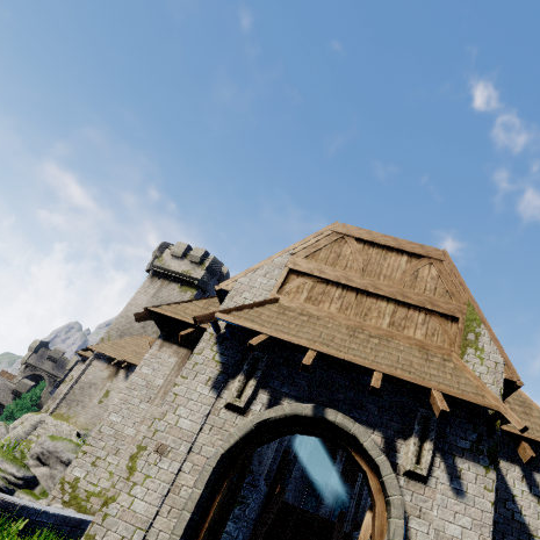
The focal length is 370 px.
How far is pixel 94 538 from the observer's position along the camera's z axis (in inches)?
237

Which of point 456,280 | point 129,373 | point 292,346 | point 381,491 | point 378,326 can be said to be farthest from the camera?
point 129,373

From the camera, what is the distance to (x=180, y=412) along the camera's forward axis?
23.8ft

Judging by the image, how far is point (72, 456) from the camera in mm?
13806

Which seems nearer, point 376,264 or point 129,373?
point 376,264

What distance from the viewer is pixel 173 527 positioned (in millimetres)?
5869

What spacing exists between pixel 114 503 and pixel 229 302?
444cm

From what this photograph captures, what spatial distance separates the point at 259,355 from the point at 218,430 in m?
1.67

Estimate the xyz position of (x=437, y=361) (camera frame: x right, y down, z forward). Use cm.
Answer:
(351, 194, 728)

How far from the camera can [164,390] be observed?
10762mm

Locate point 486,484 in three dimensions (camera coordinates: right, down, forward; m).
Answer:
(3.84, 3.84, 5.89)

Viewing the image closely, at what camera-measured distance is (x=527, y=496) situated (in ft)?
26.6

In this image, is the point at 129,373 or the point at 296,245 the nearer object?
the point at 296,245

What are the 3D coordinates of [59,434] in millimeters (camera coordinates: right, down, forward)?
(-15036, 12096, 27561)

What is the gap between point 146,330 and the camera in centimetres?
3687

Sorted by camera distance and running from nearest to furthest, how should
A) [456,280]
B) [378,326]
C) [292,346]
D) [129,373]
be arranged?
[292,346]
[378,326]
[456,280]
[129,373]

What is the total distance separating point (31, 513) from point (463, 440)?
7.94 metres

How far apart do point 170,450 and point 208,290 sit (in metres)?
34.2

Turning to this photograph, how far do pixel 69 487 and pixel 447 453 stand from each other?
9045 millimetres

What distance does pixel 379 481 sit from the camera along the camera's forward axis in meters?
6.19

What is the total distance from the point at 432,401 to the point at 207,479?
420 centimetres

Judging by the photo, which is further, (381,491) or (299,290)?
(299,290)

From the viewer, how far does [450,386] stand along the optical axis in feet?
21.4
